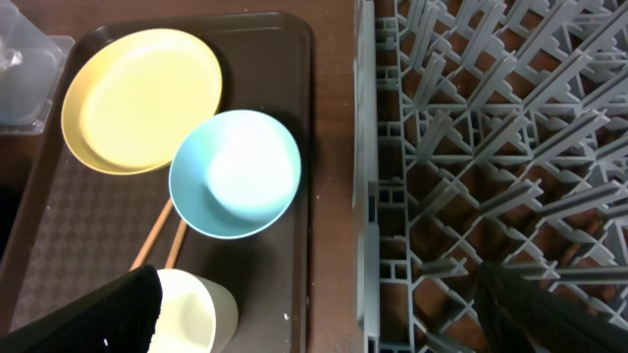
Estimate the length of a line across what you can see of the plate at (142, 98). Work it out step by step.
Physical span: about 18.6 cm
Edge pixels: (81, 162), (197, 37)
Span in pixels = sqrt((197 - 81)^2 + (162 - 37)^2) = 171 px
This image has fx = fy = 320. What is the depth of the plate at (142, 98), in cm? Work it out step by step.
Depth = focal length * physical span / span in pixels = 320 * 18.6 / 171 = 34.8 cm
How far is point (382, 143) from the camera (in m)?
0.313
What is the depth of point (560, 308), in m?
0.068
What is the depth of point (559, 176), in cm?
28.7
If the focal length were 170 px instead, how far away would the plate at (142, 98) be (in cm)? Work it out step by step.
Depth = focal length * physical span / span in pixels = 170 * 18.6 / 171 = 18.5 cm
